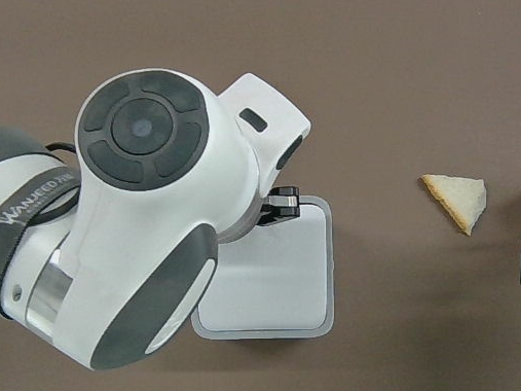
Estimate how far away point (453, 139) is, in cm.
87.5
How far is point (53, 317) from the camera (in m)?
0.396
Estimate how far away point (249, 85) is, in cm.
51.7
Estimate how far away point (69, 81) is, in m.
0.880
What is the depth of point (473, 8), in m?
0.888
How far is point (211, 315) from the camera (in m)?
0.728
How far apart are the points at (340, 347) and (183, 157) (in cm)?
53.0
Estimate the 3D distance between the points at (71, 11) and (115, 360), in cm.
62.0
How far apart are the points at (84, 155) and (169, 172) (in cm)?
4.6
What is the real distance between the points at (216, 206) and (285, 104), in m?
0.132
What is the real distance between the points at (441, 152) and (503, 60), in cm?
14.1
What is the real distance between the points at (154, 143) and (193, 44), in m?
0.560
